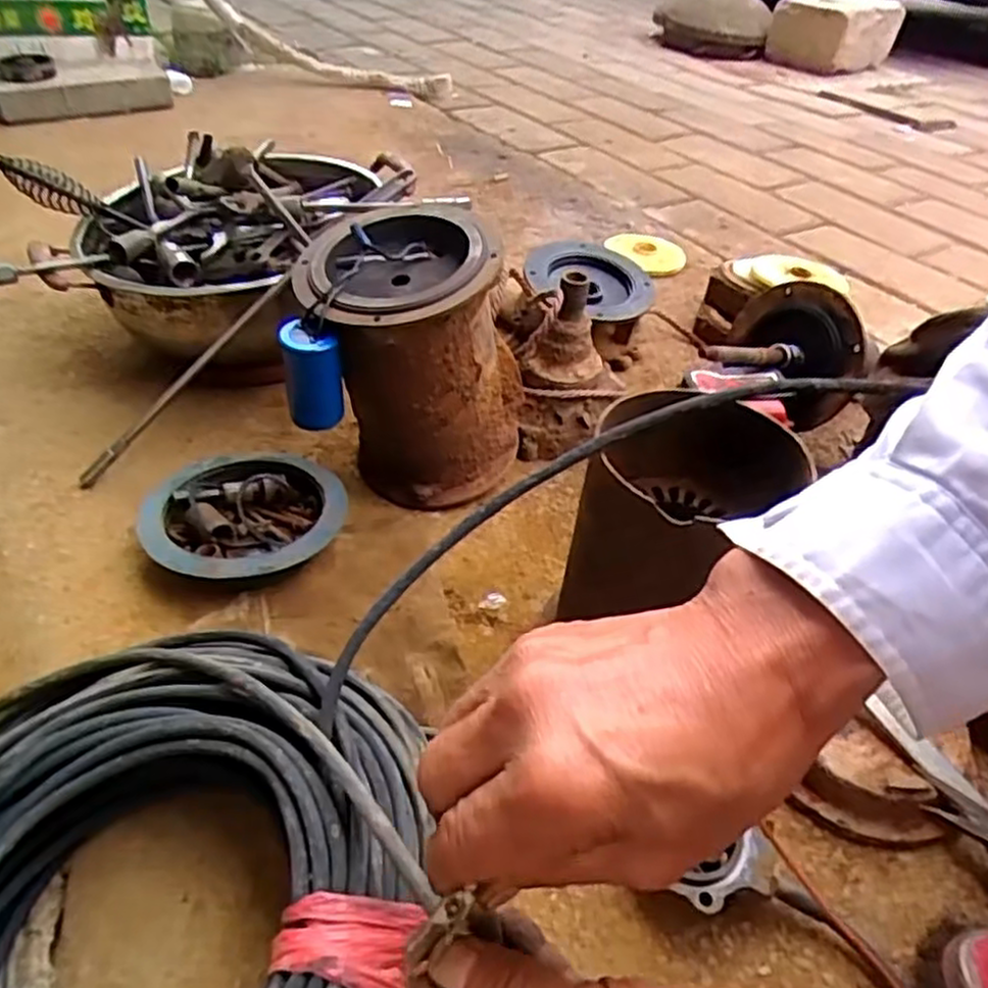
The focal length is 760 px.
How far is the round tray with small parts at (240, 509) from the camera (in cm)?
60.0
